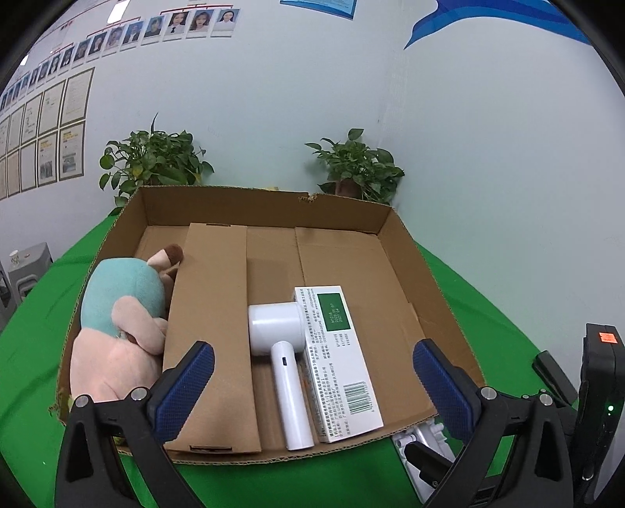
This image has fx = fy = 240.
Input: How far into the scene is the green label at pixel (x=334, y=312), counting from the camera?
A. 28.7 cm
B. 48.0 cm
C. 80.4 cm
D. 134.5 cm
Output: A.
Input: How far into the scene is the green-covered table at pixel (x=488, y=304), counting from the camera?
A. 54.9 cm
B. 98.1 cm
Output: A.
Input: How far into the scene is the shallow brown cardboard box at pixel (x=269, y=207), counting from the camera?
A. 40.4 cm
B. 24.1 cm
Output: A.
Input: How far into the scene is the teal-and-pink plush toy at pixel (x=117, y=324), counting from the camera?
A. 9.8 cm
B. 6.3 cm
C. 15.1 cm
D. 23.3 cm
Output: C.
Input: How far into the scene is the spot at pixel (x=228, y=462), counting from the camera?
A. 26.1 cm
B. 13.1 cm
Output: B.
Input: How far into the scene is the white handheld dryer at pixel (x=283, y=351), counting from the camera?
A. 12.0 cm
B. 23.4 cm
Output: B.
